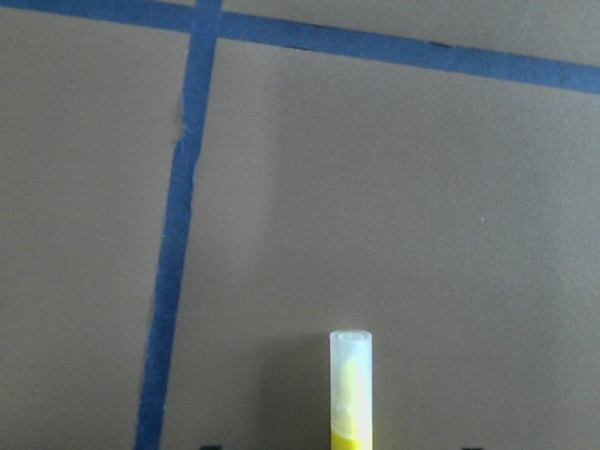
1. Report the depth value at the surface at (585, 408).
17.4cm
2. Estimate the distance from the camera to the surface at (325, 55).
16.8cm
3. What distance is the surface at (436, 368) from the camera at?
17.2cm
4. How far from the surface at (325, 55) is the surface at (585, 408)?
17.5cm
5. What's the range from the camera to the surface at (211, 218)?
16.9cm
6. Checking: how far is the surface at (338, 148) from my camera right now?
16.9cm
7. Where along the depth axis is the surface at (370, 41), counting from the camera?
16.8cm
